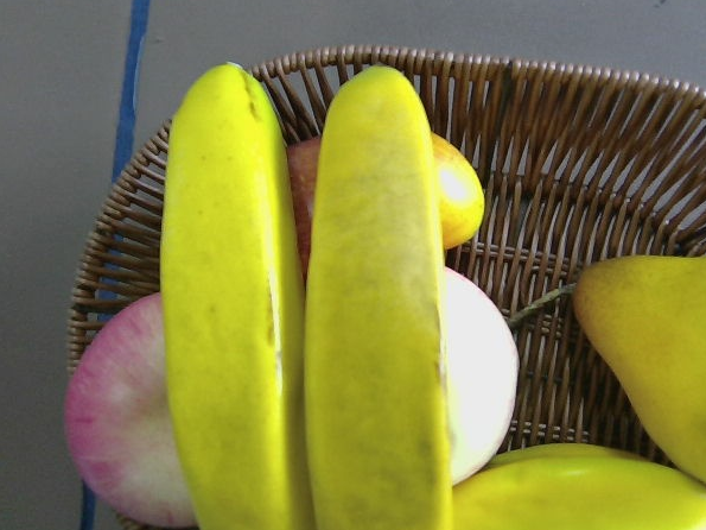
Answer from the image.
The distance from the camera to point column 376, row 24 is 0.26 meters.
The distance of point column 243, row 200 from point column 623, row 31 is about 0.19 meters.
Between point column 243, row 200 and point column 623, row 31, the one that lies farther from the camera is point column 623, row 31.
In this image, the depth of point column 472, row 94 is roughly 0.21 meters.
Along the camera's viewing axis, point column 541, row 348 is 0.23 meters out.
The straight-line distance between point column 472, row 94 and point column 634, row 391 is 0.12 meters.
